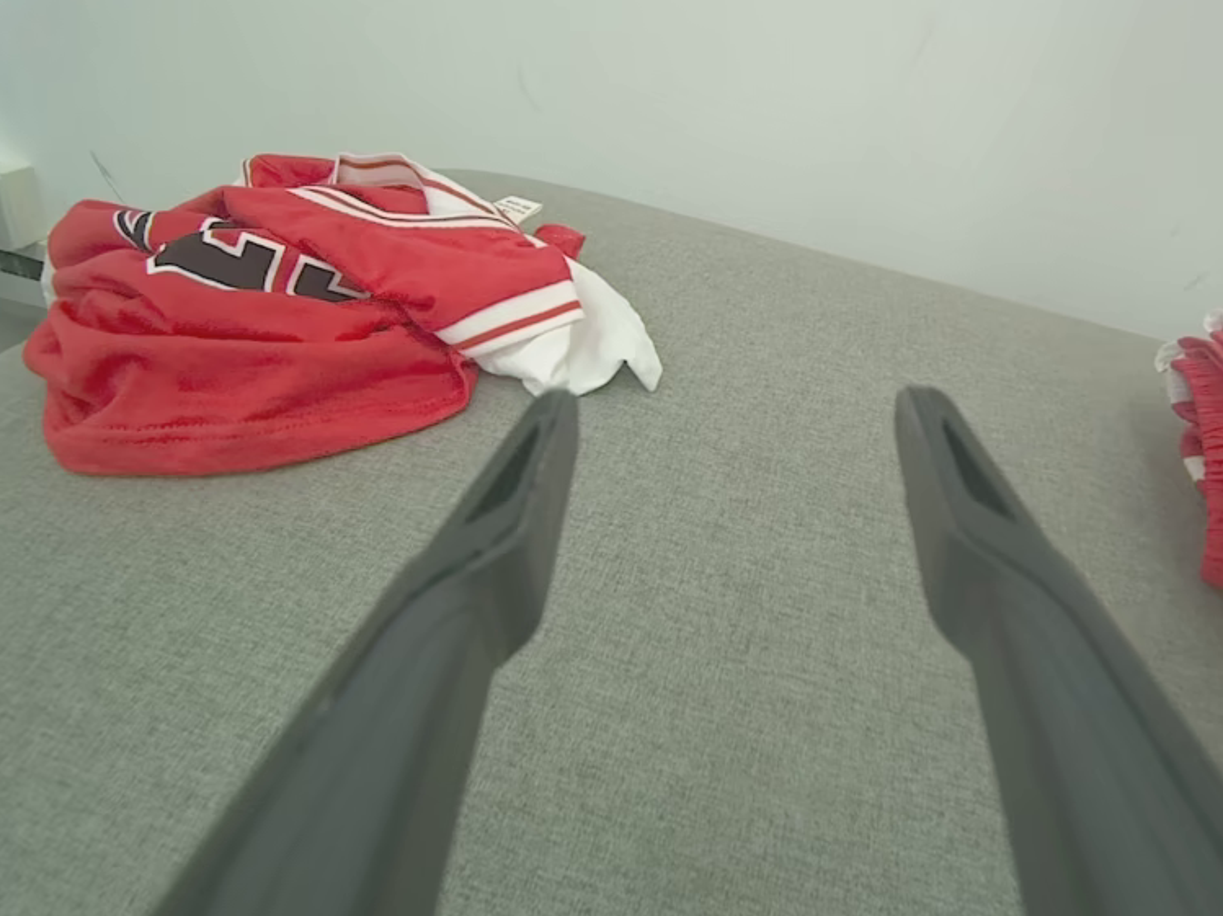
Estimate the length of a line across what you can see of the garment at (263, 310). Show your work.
True span ~ 19.4 cm
Edge pixels: (27, 360), (561, 249)
Span in the image = sqrt((561 - 27)**2 + (360 - 249)**2) = 545 px
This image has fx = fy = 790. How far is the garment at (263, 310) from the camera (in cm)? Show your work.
Depth = focal length * true span / span in the image = 790 * 19.4 / 545 = 28.1 cm
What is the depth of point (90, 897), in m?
0.171
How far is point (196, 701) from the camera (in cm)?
20.4
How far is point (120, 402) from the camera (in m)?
0.251
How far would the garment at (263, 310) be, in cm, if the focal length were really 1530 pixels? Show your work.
Depth = focal length * true span / span in the image = 1530 * 19.4 / 545 = 54.5 cm
